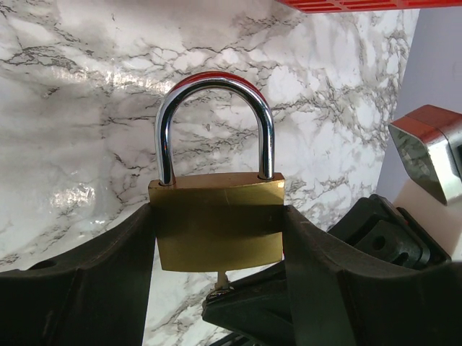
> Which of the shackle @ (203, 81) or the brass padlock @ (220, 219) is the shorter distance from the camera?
It looks like the shackle is nearer.
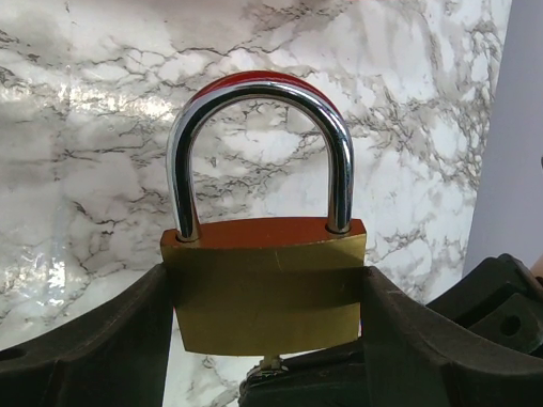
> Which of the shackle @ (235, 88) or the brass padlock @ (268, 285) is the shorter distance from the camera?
It looks like the shackle is nearer.
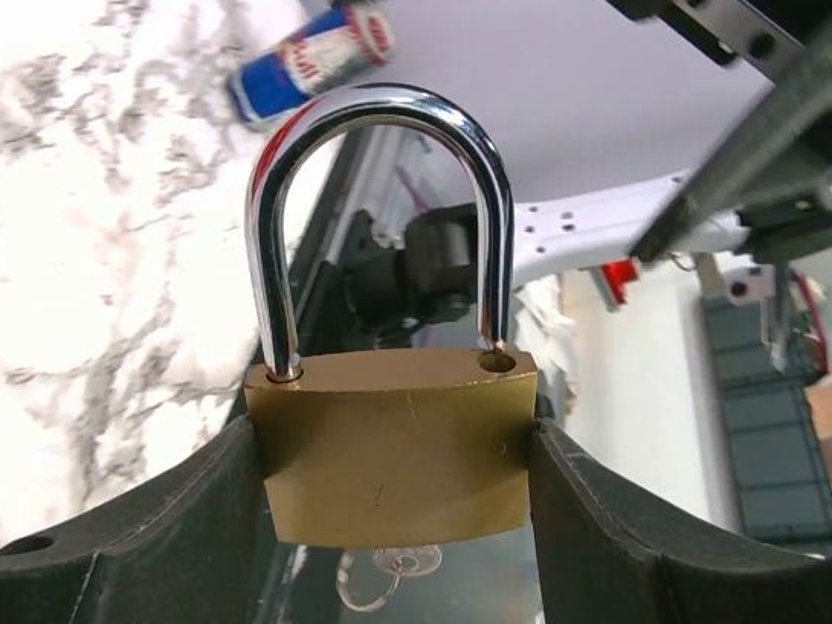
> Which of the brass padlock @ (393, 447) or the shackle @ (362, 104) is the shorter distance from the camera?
It looks like the shackle is nearer.
